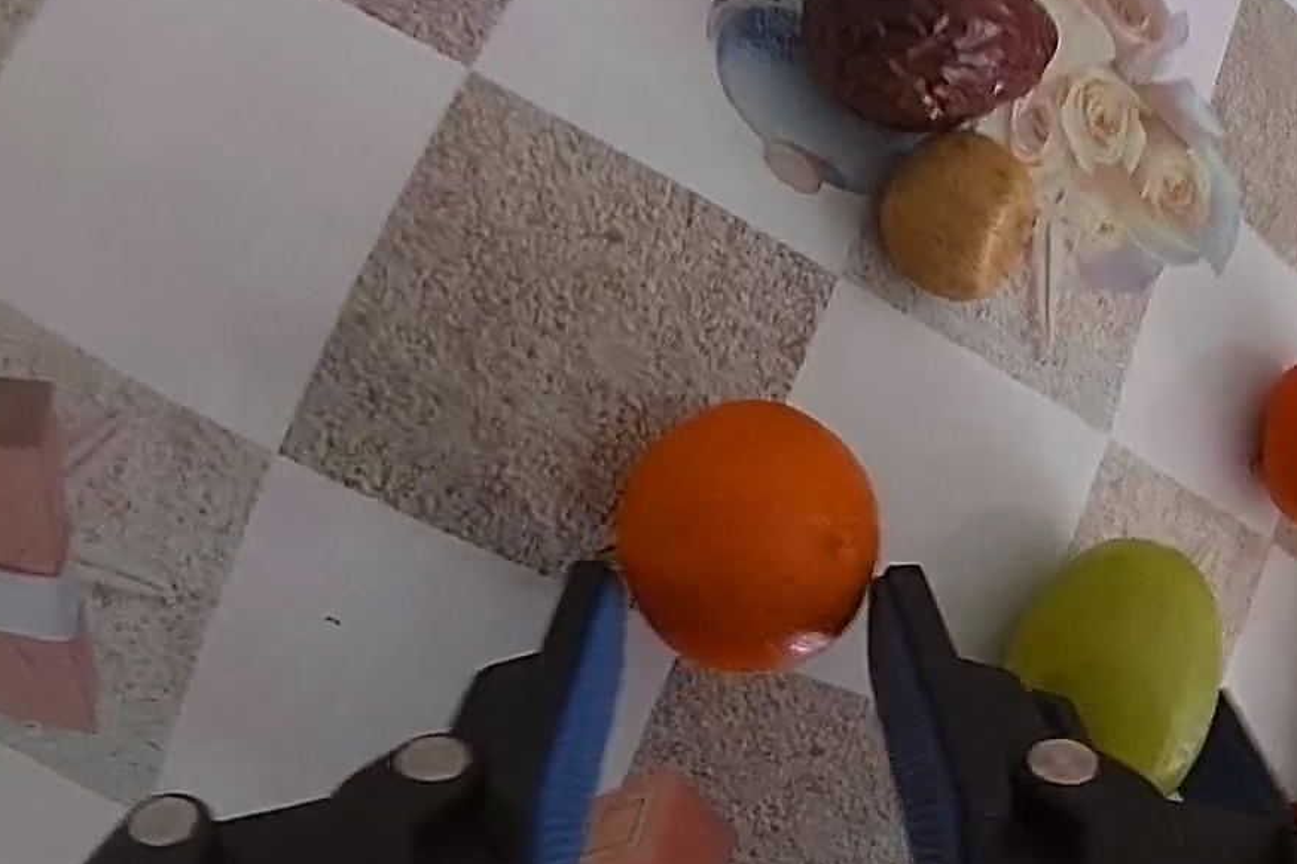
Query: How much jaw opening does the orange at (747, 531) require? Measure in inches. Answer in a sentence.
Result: The width across the orange at (747, 531) works out to 1.4 in.
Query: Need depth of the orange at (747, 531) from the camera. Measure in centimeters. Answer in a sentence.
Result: The orange at (747, 531) lies at roughly 11.3 cm from the camera.
